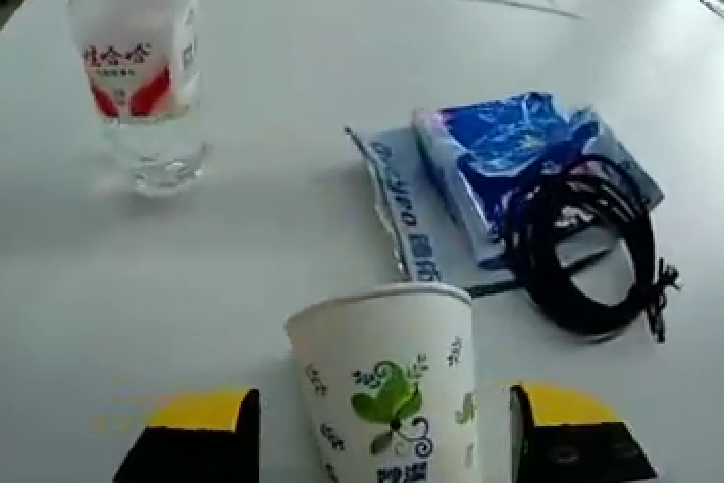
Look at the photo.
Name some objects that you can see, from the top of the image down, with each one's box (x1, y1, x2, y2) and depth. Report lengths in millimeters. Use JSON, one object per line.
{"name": "blue tissue pack", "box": [351, 92, 663, 296], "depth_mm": 243}
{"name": "black coiled cable", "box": [504, 155, 679, 342], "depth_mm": 253}

